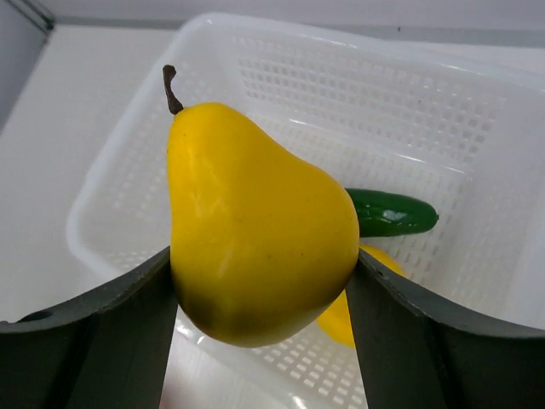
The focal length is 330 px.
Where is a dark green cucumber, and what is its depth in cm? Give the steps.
Position in the image: (387, 215)
Opposite edges: (392, 193), (392, 235)
Span in the image = 235 - 193 = 42 px
True span ≈ 3.6 cm
Distance = focal length * true span / span in the image = 330 * 3.6 / 42 = 28.3 cm
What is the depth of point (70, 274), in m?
0.41
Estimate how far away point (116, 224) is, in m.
0.32
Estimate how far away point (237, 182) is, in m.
0.10
